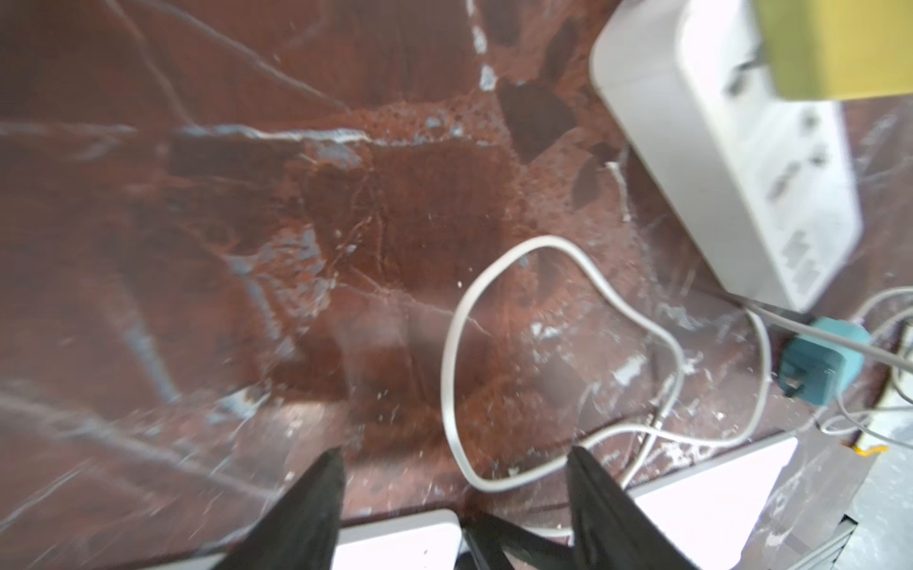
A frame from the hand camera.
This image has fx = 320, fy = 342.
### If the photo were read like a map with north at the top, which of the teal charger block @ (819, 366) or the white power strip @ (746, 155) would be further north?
the white power strip

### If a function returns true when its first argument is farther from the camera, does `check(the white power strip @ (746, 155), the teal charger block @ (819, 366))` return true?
no

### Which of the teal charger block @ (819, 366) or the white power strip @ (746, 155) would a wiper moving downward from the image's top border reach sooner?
the white power strip

